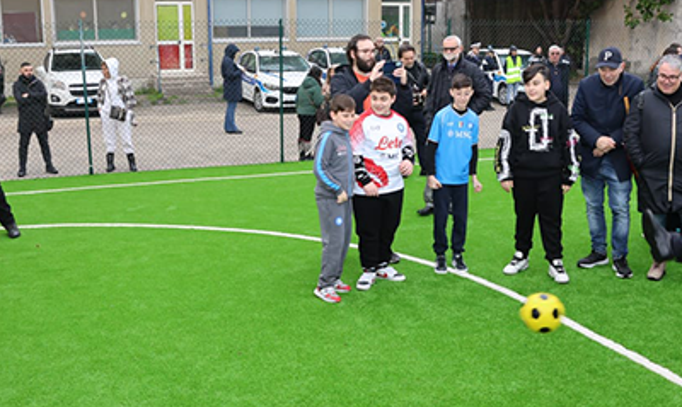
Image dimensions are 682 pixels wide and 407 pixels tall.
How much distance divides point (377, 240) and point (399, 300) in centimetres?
60

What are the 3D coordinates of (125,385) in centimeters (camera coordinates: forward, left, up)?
(546, 146, -124)

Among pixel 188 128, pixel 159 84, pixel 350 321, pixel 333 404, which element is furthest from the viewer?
pixel 159 84

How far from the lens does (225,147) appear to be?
16680 mm

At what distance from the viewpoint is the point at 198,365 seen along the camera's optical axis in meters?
5.77

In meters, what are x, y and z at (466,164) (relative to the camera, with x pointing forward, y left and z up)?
(7.44, -1.14, 0.36)

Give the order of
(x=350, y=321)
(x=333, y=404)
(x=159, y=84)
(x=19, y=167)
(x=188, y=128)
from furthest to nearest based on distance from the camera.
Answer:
(x=159, y=84) → (x=188, y=128) → (x=19, y=167) → (x=350, y=321) → (x=333, y=404)

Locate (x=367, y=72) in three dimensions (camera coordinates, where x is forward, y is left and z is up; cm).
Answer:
(845, -27, 137)

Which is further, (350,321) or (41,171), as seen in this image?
(41,171)

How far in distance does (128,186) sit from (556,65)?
8.83 m

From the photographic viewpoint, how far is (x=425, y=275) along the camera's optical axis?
7800 mm

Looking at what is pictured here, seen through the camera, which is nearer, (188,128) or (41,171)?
(41,171)

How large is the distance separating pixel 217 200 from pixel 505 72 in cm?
1415

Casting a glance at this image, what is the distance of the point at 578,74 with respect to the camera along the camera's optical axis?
32.1 metres

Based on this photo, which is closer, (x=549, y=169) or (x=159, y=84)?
(x=549, y=169)

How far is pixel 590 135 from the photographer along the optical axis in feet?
24.3

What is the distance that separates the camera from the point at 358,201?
282 inches

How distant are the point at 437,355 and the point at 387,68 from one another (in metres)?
5.44

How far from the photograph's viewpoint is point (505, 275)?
7.76m

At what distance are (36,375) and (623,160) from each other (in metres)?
5.24

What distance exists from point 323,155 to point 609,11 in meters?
27.1

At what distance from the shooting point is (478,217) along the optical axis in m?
10.2

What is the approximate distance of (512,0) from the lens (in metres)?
34.3
